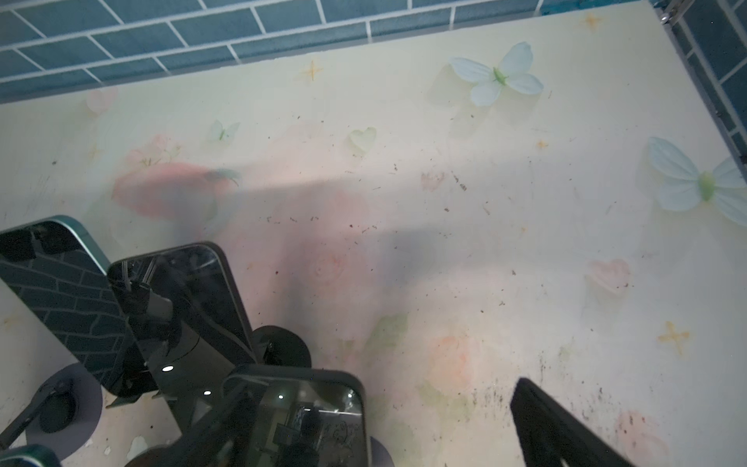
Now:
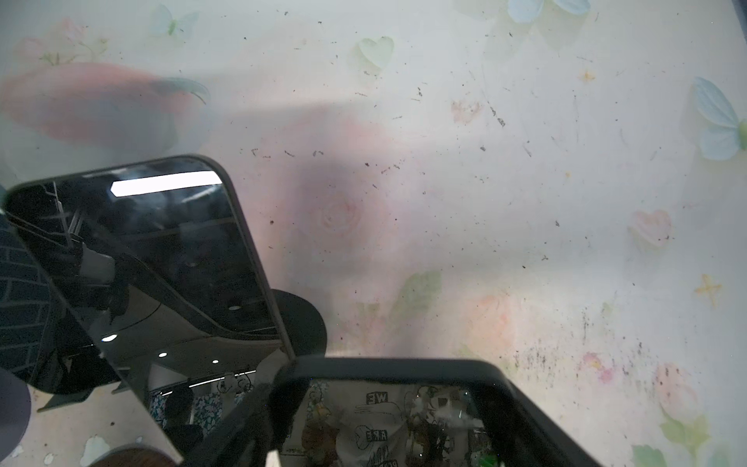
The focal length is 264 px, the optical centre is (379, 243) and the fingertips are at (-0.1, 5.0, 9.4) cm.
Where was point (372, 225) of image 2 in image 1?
[353, 275]
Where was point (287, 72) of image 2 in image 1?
[296, 159]
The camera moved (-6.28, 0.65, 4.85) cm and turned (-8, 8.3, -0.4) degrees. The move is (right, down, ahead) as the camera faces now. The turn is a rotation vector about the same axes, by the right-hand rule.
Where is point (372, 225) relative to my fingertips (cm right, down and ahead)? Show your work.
Match in image 1: (353, 275)
Lens distortion: small
With the camera's turn undone = (353, 275) rotated by (8, -8.3, 0.4) degrees = (314, 238)
Disparity in x = 314 - 372 = -58 px
Pixels from centre = 314 - 379 = -65 px
Depth = (focal length × move right - pixels from centre × move ahead) / disparity = (264 × (-6.28) - (-65) × 4.85) / (-58) = (-1657.92 - (-315.25)) / (-58) = -1342.67 / (-58) = 23.1 cm
Right of the camera = (x - centre x) × depth / focal length = (372 - 379) × 23.1 / 264 = -0.6 cm
Down from the camera = (y - centre y) × depth / focal length = (225 - 243) × 23.1 / 264 = -1.6 cm
From the fingertips = (right, down, depth) - fingertips = (-0.6, -1.6, 23.1) - (-0.1, 5.0, 9.4) = (-0.5, -6.6, 13.7) cm
Between the fingers? no
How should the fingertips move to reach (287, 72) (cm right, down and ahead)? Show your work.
Match in image 1: (296, 159)
Lens distortion: small
With the camera's turn undone = (296, 159) rotated by (8, -8.3, 0.4) degrees = (246, 109)
Disparity in x = 246 - 287 = -41 px
Pixels from centre = 246 - 379 = -133 px
Depth = (focal length × move right - pixels from centre × move ahead) / disparity = (264 × (-6.28) - (-133) × 4.85) / (-41) = (-1657.92 - (-645.05)) / (-41) = -1012.87 / (-41) = 24.7 cm
Right of the camera ≈ -8.6 cm
Down from the camera ≈ -15.1 cm
From the fingertips = (right, down, depth) - fingertips = (-8.6, -15.1, 24.7) - (-0.1, 5.0, 9.4) = (-8.5, -20.1, 15.3) cm
Between the fingers? no
